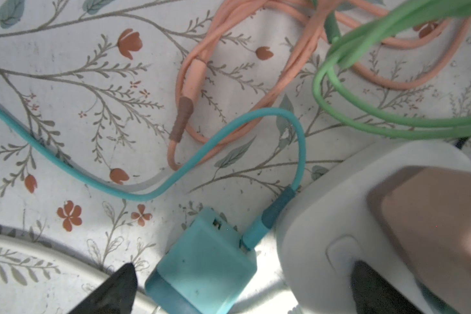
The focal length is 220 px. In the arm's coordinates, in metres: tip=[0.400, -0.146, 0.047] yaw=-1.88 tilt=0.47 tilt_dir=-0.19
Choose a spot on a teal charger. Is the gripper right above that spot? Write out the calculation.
Teal charger: at (198, 279)
Spot straight below the gripper: (242, 261)
Offset right in the picture: about -0.022 m
Offset up in the picture: about -0.008 m
Picture right, in the arm's axes = (cos(yaw), sin(yaw)) = (cos(-1.88), sin(-1.88)) = (-0.304, -0.953)
Picture up, in the arm's axes = (-sin(yaw), cos(yaw)) = (0.953, -0.304)
Move = offset right * picture right + offset up * picture up = -0.022 * (-0.304, -0.953) + (-0.008) * (0.953, -0.304) = (-0.001, 0.023) m
Goal = tip + move = (0.400, -0.146) + (-0.001, 0.023) = (0.399, -0.123) m
Distance to move = sqrt((-0.001)^2 + 0.023^2) = 0.023 m
Lined up (within 0.02 m)? 0.023 >= 0.02, so no
